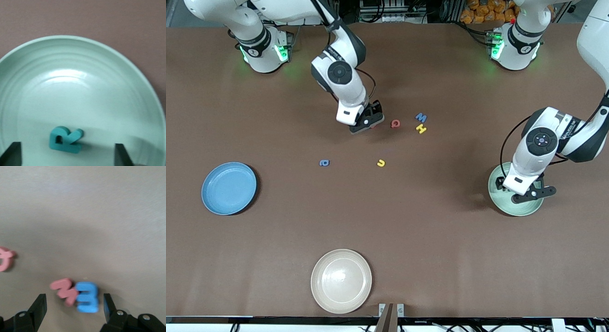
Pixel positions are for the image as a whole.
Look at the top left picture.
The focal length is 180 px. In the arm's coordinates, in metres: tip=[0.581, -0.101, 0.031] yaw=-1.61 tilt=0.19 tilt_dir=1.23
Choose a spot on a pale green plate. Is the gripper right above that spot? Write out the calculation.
Pale green plate: at (69, 84)
Where the gripper would land: (73, 144)
Error right in the picture ≈ -0.005 m
Error up in the picture ≈ 0.063 m
Picture right, in the arm's axes = (cos(yaw), sin(yaw)) = (cos(-1.61), sin(-1.61)) = (-0.039, -0.999)
Picture up, in the arm's axes = (-sin(yaw), cos(yaw)) = (0.999, -0.039)
Move = error right · picture right + error up · picture up = -0.005 · (-0.039, -0.999) + 0.063 · (0.999, -0.039) = (0.063, 0.003) m
Goal = tip + move = (0.581, -0.101) + (0.063, 0.003) = (0.644, -0.098) m
Distance to move = √(0.063² + 0.003²) = 0.063 m
Lined up (within 0.02 m)? 0.063 ≥ 0.02, so no
